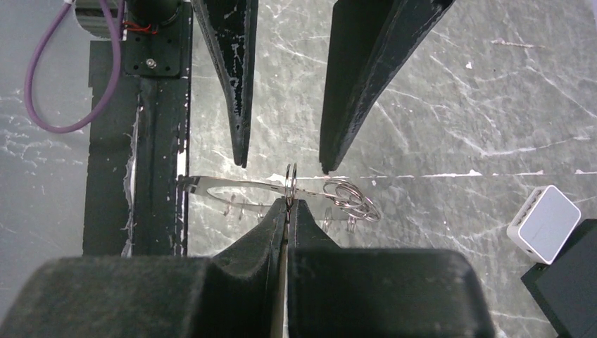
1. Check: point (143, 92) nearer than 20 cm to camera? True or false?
false
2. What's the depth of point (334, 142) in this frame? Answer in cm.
12.5 cm
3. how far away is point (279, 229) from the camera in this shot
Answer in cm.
10.1 cm
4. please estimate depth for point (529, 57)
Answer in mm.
518 mm
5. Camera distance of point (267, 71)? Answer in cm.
44.0 cm
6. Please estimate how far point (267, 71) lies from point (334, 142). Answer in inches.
13.6 in
